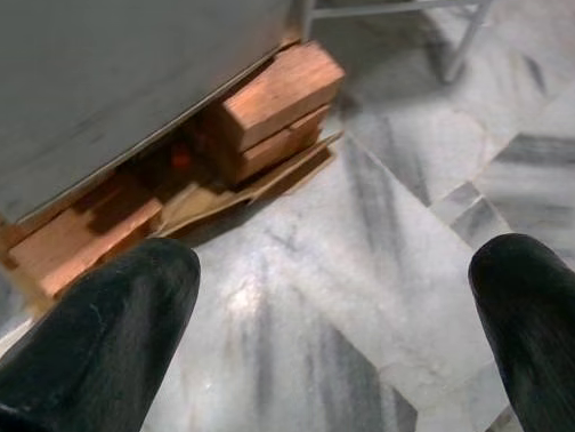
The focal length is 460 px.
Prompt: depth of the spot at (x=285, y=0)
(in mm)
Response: ~602 millimetres.

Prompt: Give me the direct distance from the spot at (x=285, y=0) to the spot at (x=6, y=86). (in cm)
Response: ~36.7 centimetres.

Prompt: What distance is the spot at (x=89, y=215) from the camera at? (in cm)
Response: ~66.6 centimetres.

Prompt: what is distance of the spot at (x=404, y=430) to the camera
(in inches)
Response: ~28.2 inches.

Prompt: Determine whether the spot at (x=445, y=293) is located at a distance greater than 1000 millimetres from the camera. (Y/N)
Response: N.

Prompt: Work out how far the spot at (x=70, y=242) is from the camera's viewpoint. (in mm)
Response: ~645 millimetres.

